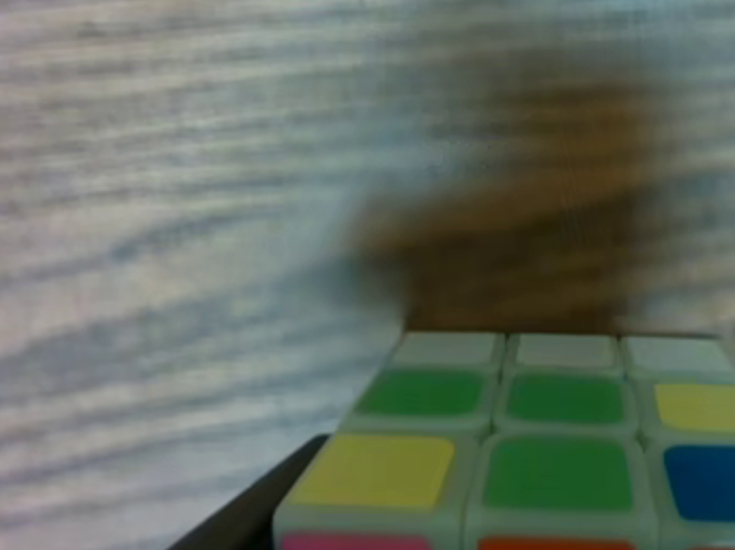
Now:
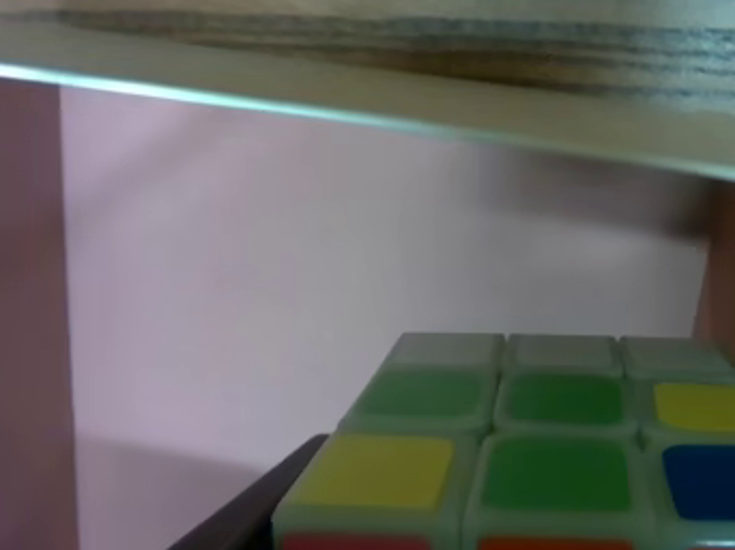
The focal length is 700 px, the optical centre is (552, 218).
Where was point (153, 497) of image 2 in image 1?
out of view
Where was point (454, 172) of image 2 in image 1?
out of view
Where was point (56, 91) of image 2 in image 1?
out of view
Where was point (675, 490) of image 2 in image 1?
on the gripper
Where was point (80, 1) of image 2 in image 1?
out of view
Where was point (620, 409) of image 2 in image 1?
on the gripper
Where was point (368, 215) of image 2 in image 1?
out of view
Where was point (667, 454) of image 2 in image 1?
on the gripper
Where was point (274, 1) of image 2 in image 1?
out of view
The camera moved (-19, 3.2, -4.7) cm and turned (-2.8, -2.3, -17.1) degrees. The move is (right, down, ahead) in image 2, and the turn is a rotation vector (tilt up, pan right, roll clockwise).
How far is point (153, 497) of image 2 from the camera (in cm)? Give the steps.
Same point in image 1: out of view, so can't triangulate
Estimated depth ≈ 22.3 cm
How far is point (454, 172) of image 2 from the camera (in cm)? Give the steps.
Same point in image 1: out of view, so can't triangulate
Estimated depth ≈ 18.9 cm
